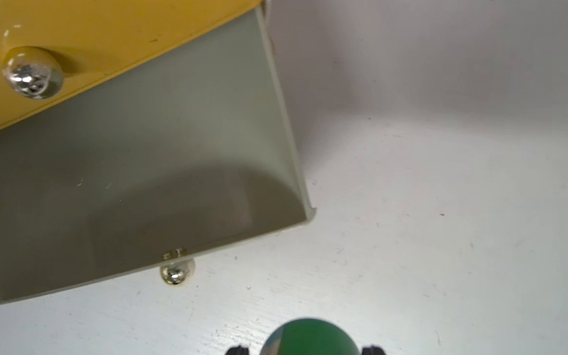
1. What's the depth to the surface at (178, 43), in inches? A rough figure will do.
About 7 in
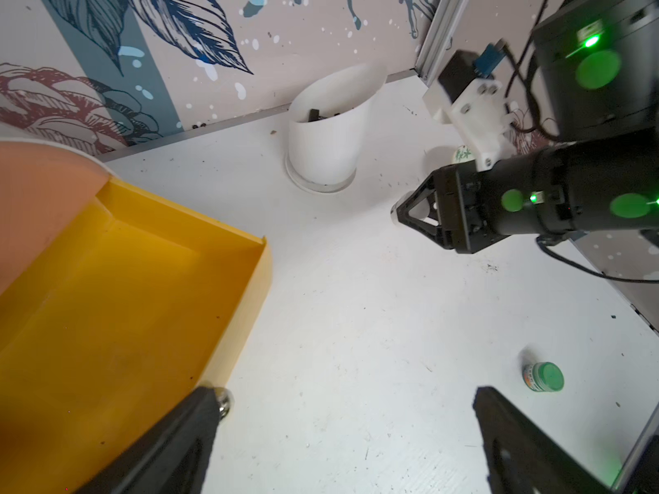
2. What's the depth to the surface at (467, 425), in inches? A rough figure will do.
About 13 in
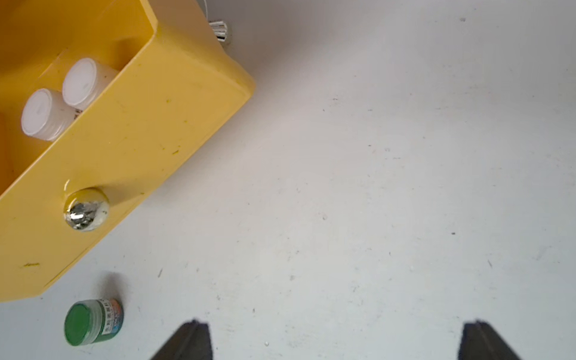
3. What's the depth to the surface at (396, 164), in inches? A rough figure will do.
About 12 in
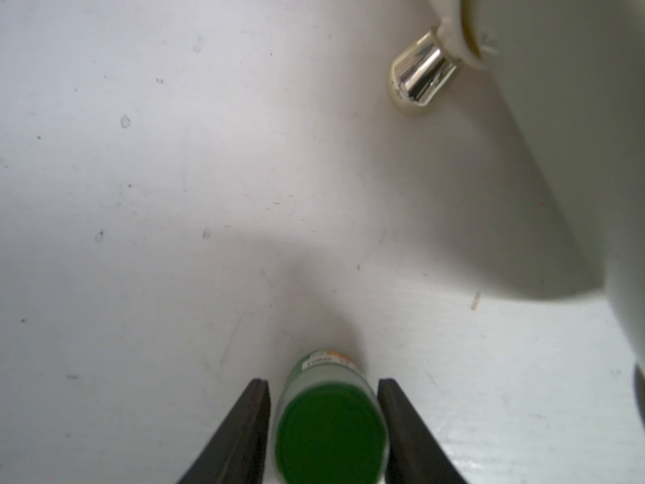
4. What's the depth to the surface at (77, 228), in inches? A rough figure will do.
About 4 in
